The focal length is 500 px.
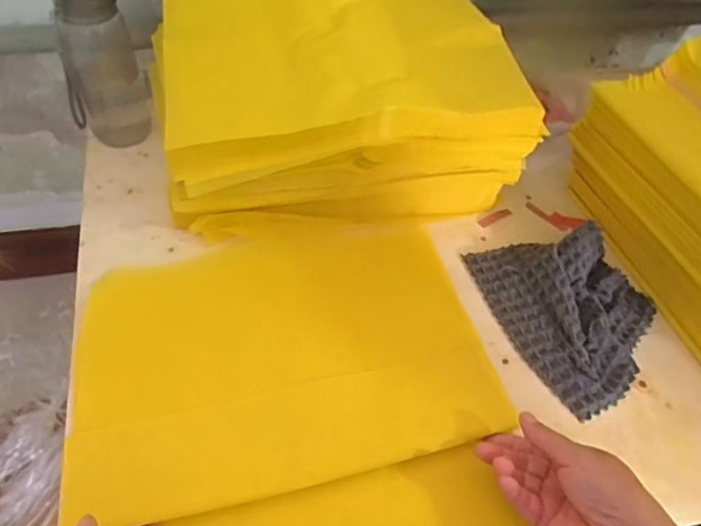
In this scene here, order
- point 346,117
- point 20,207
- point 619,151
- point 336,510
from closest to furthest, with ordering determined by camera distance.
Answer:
point 336,510 → point 346,117 → point 619,151 → point 20,207

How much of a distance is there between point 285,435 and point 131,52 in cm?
46.5

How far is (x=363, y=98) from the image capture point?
47.0 cm

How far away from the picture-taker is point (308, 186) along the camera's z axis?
515 millimetres

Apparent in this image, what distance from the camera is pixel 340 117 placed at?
1.488 ft

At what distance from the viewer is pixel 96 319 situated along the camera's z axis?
44.7 centimetres

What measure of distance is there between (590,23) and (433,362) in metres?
0.750

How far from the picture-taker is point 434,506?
0.381 meters

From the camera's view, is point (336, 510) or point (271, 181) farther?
point (271, 181)

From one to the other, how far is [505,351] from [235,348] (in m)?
0.258

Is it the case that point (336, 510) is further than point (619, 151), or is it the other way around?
point (619, 151)

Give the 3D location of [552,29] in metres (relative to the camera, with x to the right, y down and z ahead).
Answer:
(0.333, -0.385, 0.879)

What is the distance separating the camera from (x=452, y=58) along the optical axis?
53.0cm

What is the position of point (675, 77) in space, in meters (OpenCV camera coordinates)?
(0.319, -0.181, 0.526)

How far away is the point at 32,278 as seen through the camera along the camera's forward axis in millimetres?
977

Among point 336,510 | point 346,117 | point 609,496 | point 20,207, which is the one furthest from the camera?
point 20,207

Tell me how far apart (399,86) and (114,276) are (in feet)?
1.101

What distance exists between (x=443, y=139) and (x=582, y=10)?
0.574 metres

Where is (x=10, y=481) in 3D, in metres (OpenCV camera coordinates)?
(-0.508, 0.327, 0.694)

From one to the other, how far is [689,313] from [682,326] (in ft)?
0.067

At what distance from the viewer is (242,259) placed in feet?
1.662

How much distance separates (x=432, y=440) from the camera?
0.402 m
